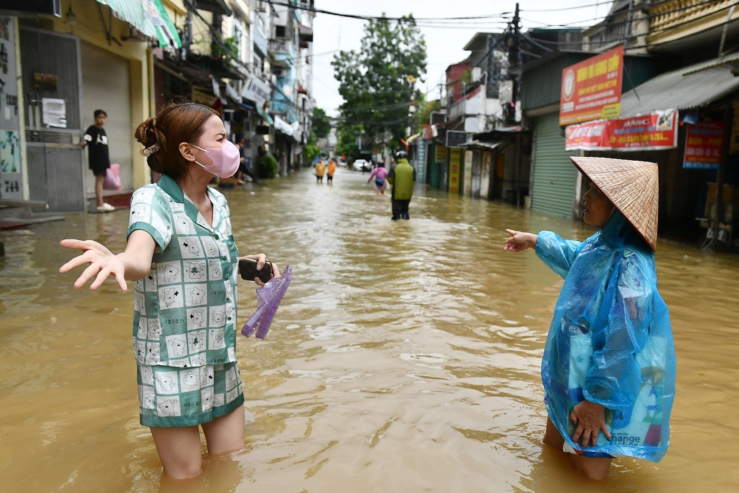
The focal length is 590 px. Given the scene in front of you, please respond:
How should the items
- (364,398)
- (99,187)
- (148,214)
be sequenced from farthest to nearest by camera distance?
(99,187) > (364,398) > (148,214)

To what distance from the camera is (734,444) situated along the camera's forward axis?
3004 millimetres

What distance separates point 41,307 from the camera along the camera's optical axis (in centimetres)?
502

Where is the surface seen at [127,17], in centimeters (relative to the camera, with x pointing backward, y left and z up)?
(-916, 376, 356)

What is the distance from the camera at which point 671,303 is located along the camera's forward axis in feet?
19.9

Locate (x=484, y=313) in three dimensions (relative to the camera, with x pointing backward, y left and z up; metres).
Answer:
(-5.53, -1.07, -0.62)

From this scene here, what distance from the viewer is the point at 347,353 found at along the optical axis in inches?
170

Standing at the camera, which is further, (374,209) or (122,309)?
(374,209)

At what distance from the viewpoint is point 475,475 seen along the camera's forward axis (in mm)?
2695

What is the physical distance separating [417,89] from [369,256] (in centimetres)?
4170

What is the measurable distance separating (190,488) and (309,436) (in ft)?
2.49

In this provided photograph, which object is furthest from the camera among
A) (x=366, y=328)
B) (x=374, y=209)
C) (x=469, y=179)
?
(x=469, y=179)

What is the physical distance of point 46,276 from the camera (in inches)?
239

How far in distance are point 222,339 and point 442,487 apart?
1.15m

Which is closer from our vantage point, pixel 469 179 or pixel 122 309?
pixel 122 309

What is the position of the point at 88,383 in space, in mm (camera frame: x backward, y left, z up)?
(-3541, 1687, -822)

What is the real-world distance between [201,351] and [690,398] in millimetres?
2986

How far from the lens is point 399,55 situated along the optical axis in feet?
160

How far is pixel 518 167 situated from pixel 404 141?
7603 millimetres

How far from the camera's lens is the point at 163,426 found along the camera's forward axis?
7.18ft

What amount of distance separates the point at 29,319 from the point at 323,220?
8.95 metres

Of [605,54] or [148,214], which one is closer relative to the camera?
[148,214]

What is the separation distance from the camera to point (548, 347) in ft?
8.56
